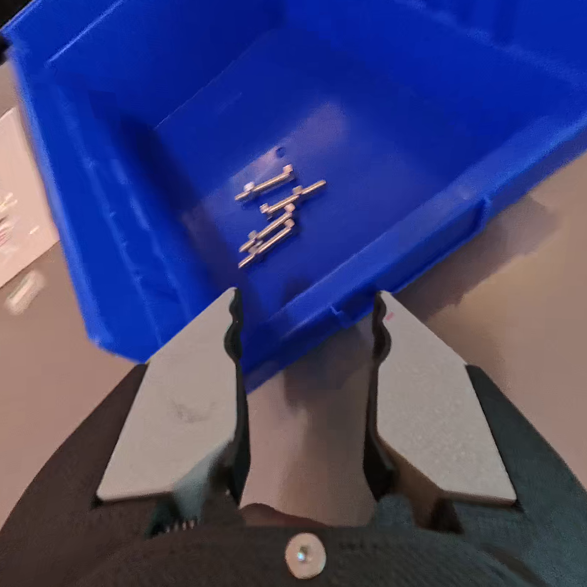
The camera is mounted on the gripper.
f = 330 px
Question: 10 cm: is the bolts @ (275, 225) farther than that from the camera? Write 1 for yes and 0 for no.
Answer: 1

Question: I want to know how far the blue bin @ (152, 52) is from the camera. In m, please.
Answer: around 0.291 m

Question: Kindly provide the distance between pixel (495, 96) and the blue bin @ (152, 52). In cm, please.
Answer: around 25.9 cm

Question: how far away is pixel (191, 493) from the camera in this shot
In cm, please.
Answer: around 6.2 cm

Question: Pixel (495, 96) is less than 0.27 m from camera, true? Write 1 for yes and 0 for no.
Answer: 1

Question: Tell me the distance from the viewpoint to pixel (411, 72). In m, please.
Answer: around 0.225 m

